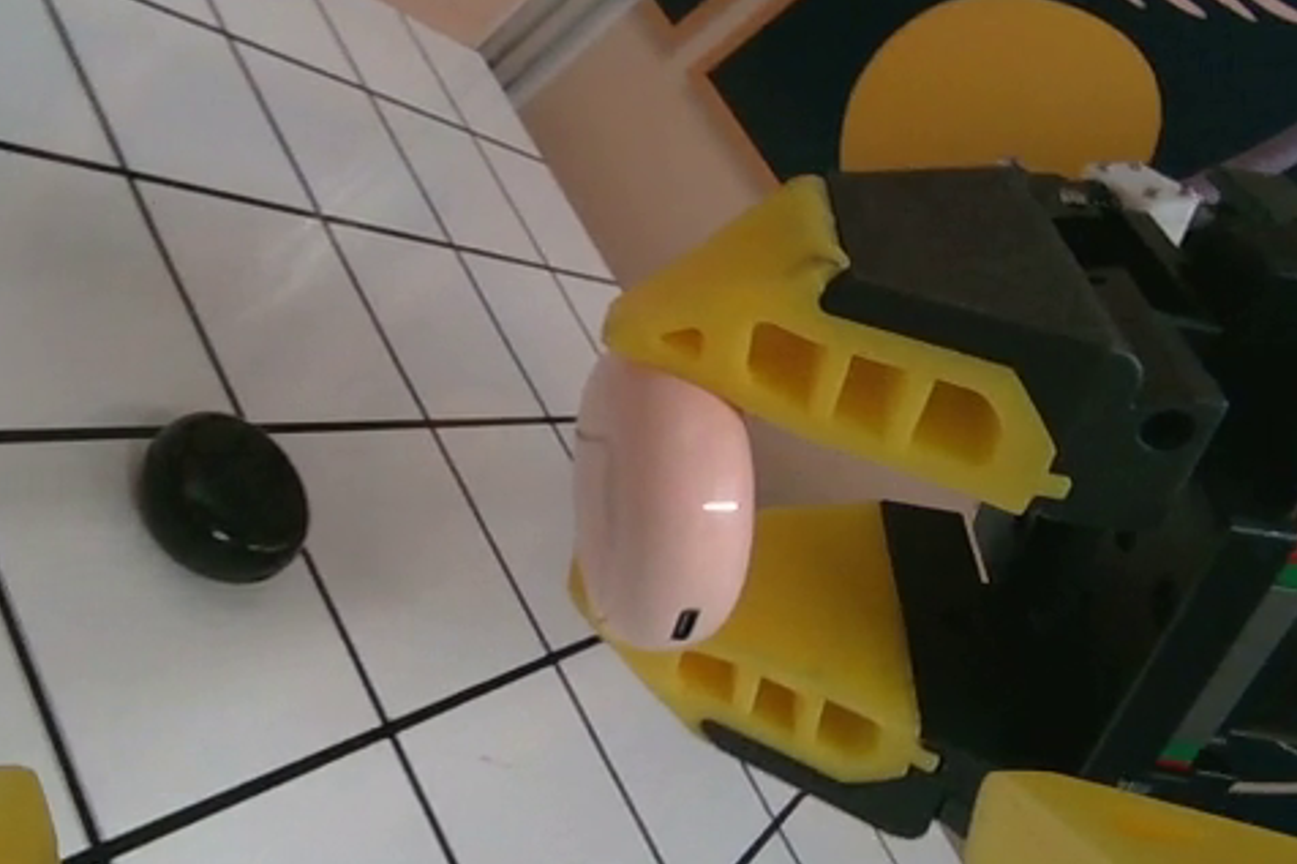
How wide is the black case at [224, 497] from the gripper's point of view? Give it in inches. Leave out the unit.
1.9
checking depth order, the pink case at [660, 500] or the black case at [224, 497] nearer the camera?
pink case
